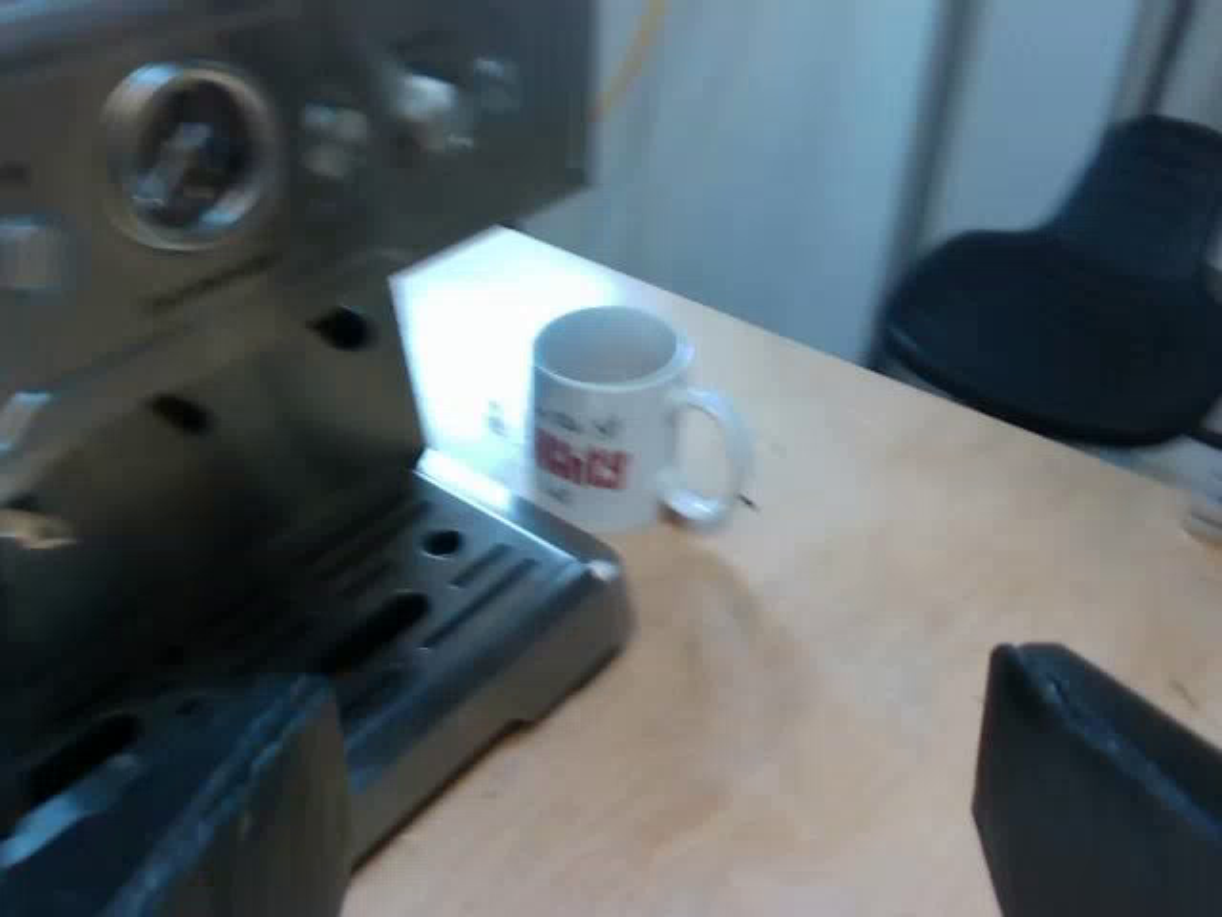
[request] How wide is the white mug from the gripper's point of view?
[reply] 101 millimeters.
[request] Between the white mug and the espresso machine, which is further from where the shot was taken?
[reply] The white mug.
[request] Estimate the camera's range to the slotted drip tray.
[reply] 466 millimeters.
